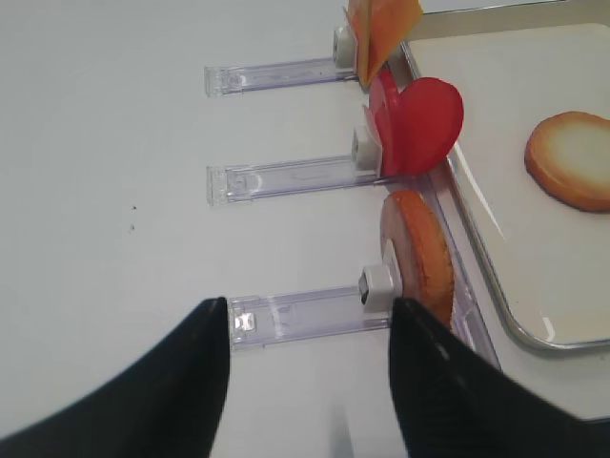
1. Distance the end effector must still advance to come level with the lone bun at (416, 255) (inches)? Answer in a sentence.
The forward distance from the fingertips along the gripper's pointing direction to the lone bun at (416, 255) is 5 in.
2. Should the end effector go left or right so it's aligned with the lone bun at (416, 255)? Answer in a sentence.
The lone bun at (416, 255) is positioned to the gripper's right.
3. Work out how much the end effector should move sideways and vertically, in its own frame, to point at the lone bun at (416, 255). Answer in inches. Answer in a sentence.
To center the lone bun at (416, 255) on the tool axis, the gripper moves 2 in right and 2 in down.
